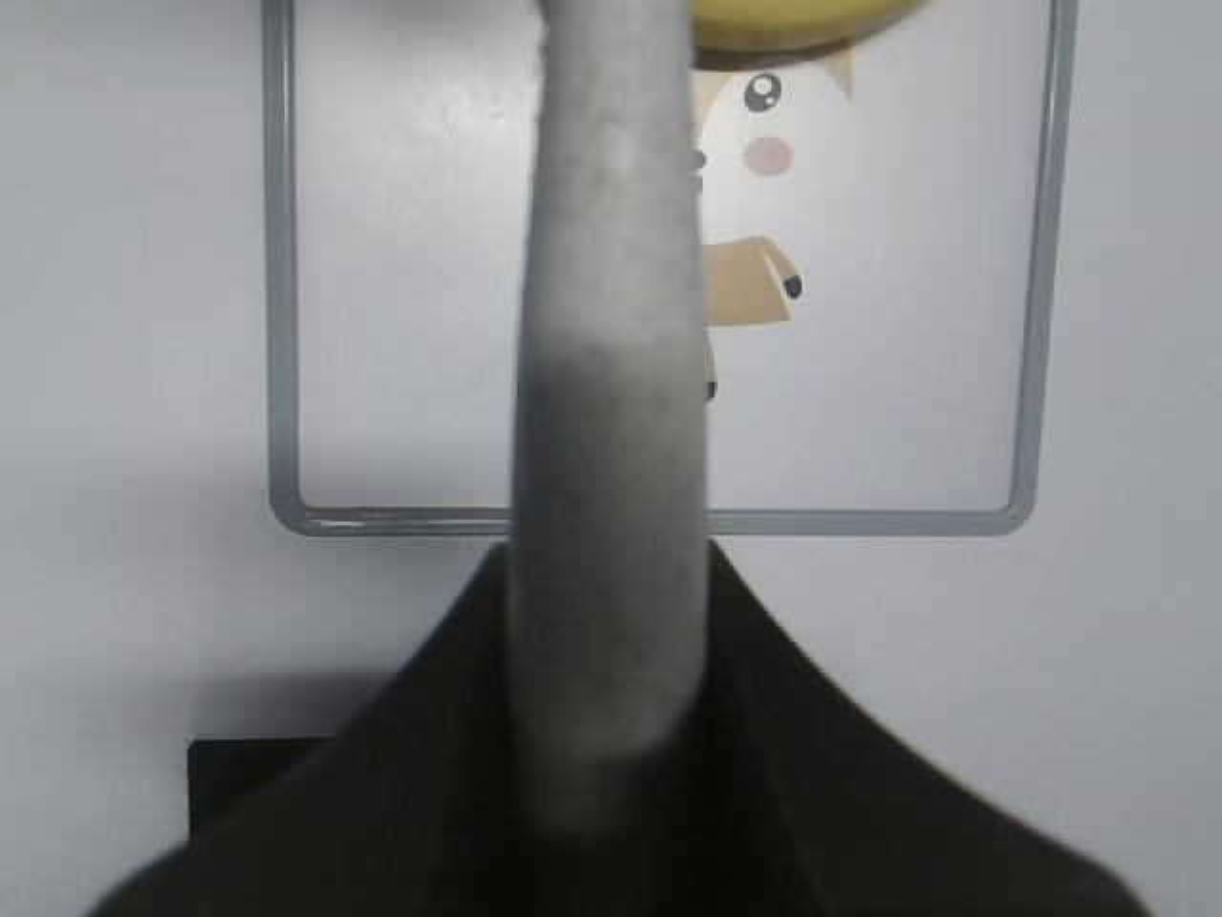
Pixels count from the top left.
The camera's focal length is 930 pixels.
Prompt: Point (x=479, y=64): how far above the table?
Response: 0mm

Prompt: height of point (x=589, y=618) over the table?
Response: 190mm

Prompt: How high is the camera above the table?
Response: 268mm

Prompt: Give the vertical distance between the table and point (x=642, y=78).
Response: 183mm

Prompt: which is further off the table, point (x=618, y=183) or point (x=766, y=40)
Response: point (x=618, y=183)

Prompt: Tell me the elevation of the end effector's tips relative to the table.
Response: 153mm

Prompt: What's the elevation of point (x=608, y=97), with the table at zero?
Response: 184mm

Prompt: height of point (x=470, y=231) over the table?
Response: 0mm

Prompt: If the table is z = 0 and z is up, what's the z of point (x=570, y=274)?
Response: 186mm

